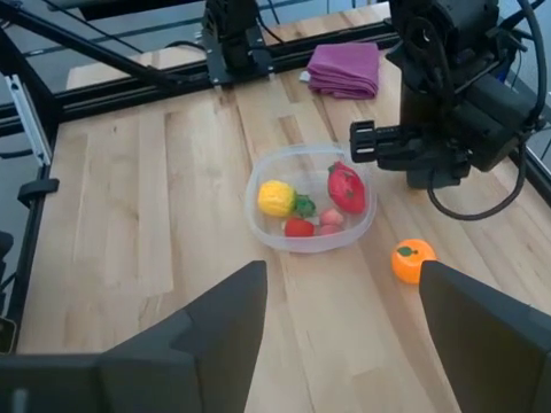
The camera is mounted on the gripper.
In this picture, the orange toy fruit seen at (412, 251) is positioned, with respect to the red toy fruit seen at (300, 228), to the right.
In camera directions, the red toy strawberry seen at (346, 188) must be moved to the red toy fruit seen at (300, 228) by 0.062 m left, 0.054 m down and 0.009 m back.
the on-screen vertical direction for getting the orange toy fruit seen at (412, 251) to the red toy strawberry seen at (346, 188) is up
